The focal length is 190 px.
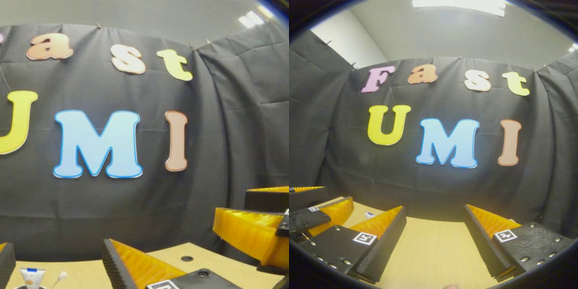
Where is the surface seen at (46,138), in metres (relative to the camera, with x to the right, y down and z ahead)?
(-0.414, -0.032, 0.714)

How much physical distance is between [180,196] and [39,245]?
2.325 feet

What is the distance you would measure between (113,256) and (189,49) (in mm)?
1384

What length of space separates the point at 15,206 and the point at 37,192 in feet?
0.39

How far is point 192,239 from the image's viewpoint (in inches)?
33.47

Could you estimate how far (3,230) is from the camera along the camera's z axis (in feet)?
1.76

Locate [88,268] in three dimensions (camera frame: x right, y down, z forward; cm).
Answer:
(-14.1, 50.3, 51.6)

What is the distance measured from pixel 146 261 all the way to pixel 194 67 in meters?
1.26

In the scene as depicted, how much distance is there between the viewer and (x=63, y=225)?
0.69 metres

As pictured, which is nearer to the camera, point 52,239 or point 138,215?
point 52,239

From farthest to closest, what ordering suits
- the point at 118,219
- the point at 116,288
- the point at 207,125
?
the point at 207,125
the point at 118,219
the point at 116,288

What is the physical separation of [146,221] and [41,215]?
0.51 m

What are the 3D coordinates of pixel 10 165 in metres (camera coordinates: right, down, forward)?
(-0.538, 0.097, 0.613)

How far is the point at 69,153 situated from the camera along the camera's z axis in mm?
742

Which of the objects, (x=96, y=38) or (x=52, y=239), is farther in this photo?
(x=96, y=38)

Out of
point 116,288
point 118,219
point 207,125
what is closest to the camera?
point 116,288

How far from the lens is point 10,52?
0.69 m

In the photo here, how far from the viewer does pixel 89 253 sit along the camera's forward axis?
2.375 feet

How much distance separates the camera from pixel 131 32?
3.644ft

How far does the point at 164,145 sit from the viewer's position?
0.96 meters

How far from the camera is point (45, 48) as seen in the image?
0.78 meters

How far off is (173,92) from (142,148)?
1.385ft

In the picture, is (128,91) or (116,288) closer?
(116,288)
